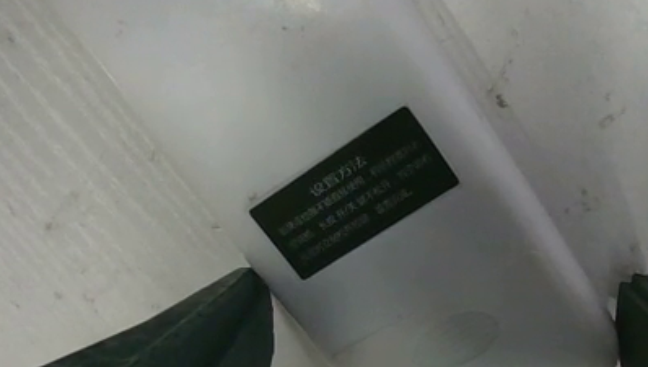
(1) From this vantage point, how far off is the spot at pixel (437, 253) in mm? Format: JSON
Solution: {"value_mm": 130}
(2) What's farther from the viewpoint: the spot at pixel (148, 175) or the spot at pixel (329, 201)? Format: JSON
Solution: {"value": "spot at pixel (148, 175)"}
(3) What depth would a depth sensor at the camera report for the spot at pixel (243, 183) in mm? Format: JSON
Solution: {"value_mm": 136}
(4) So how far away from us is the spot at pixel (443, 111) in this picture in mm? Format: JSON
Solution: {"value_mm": 122}
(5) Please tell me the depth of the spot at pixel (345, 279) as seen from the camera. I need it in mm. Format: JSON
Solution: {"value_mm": 136}
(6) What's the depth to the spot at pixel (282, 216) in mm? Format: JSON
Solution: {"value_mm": 136}
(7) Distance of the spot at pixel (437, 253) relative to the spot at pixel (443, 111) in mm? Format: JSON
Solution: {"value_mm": 27}
